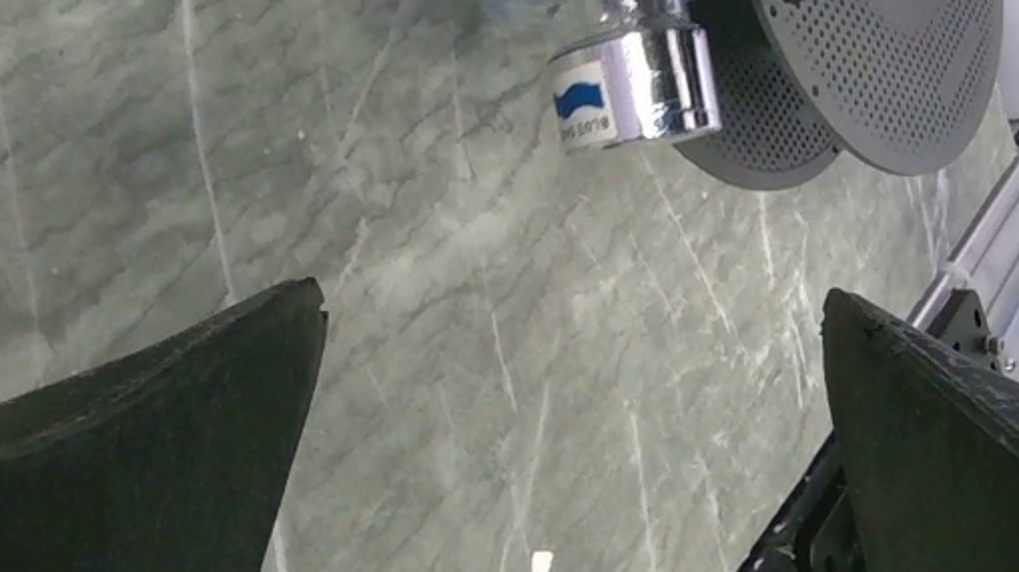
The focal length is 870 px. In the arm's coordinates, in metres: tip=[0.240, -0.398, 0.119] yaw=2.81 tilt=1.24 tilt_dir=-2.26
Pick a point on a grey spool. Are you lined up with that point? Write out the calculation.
Grey spool: pixel (887, 53)
Spot straight below the gripper: (301, 326)
Error right in the image ≈ 0.171 m
Error up in the image ≈ 0.100 m
Image right, in the arm's axes = (cos(yaw), sin(yaw)) = (cos(2.81), sin(2.81)) = (-0.946, 0.326)
Image up, in the arm's axes = (-sin(yaw), cos(yaw)) = (-0.326, -0.946)
Move = error right × image right + error up × image up = 0.171 × (-0.946, 0.326) + 0.100 × (-0.326, -0.946) = (-0.194, -0.039) m
Target = tip + move = (0.240, -0.398) + (-0.194, -0.039) = (0.046, -0.437) m
Length of the move = √((-0.194)² + (-0.039)²) = 0.198 m
Lined up (within 0.02 m)? 0.198 ≥ 0.02, so no
